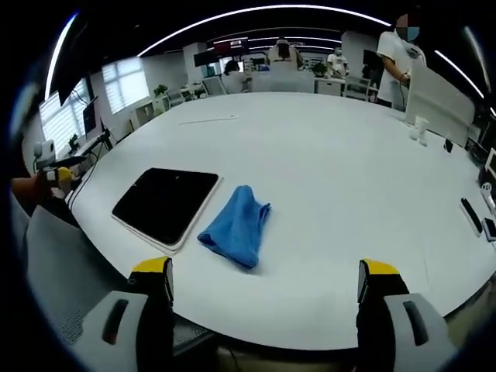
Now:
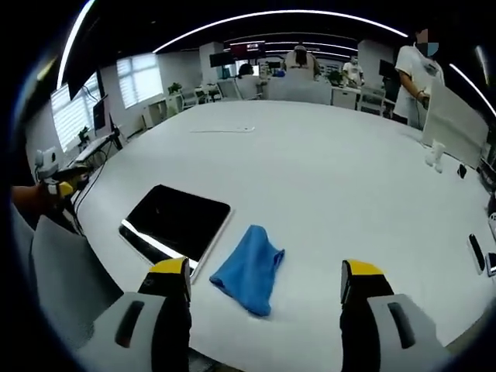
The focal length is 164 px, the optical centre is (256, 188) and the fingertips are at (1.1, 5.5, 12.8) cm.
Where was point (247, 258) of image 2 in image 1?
[234, 215]
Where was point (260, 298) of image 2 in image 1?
[248, 250]
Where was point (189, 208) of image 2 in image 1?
[179, 182]
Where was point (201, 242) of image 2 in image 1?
[190, 210]
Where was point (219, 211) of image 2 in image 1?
[208, 181]
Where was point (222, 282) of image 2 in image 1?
[211, 237]
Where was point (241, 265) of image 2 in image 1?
[229, 221]
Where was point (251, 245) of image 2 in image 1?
[238, 202]
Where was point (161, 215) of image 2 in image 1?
[153, 192]
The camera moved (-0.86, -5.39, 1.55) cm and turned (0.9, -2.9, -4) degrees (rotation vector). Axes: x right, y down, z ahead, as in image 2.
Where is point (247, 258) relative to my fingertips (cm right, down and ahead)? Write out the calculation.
In image 1: (234, 215)
Lens distortion: too large to triangulate
Depth by eye ≈ 19.0 cm
Right of the camera ≈ -1.2 cm
Down from the camera ≈ 8.7 cm
From the fingertips = (right, down, depth) - fingertips = (-1.2, 8.7, 19.0) - (1.1, 5.5, 12.8) = (-2.3, 3.2, 6.2) cm
Is that point where the fingertips would close? no
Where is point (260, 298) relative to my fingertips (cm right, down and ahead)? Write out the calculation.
In image 1: (248, 250)
Lens distortion: too large to triangulate
Depth by eye ≈ 15.1 cm
Right of the camera ≈ 0.5 cm
Down from the camera ≈ 12.1 cm
From the fingertips = (right, down, depth) - fingertips = (0.5, 12.1, 15.1) - (1.1, 5.5, 12.8) = (-0.6, 6.6, 2.3) cm
Is that point where the fingertips would close? no
